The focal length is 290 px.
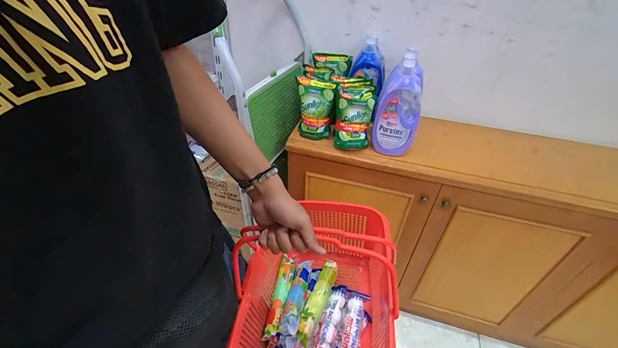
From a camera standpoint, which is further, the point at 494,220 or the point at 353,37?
the point at 353,37

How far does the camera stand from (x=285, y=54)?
1.170m

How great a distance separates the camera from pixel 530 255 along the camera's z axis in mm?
976

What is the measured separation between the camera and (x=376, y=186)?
0.950 metres

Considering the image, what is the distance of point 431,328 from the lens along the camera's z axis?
1.353m

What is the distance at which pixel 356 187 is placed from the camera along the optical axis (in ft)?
3.213

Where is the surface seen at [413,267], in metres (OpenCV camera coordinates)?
(0.430, 0.383, 1.203)

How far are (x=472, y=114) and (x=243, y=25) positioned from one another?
1.101 meters

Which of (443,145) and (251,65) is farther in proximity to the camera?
(251,65)

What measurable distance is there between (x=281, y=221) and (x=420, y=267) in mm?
927

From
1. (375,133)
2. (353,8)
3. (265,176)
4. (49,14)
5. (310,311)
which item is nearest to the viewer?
(49,14)

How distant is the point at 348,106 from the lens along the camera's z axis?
0.839 m

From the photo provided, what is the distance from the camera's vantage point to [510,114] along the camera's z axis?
129.5 cm

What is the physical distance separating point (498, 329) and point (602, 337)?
0.323 m

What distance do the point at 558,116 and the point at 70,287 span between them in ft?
5.246

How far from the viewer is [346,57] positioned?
3.420 ft

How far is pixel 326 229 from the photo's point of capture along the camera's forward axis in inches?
18.89

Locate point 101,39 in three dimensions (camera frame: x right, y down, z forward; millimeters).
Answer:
(-143, -93, 202)

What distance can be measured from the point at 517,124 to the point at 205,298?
57.90 inches

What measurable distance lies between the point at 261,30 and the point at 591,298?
4.919 ft

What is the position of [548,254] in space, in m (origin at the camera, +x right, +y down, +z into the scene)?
(0.776, 0.260, 0.950)

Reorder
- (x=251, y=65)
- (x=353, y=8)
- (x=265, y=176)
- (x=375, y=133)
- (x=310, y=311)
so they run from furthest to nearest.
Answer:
(x=251, y=65)
(x=353, y=8)
(x=375, y=133)
(x=310, y=311)
(x=265, y=176)

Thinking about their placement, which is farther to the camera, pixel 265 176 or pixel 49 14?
pixel 265 176
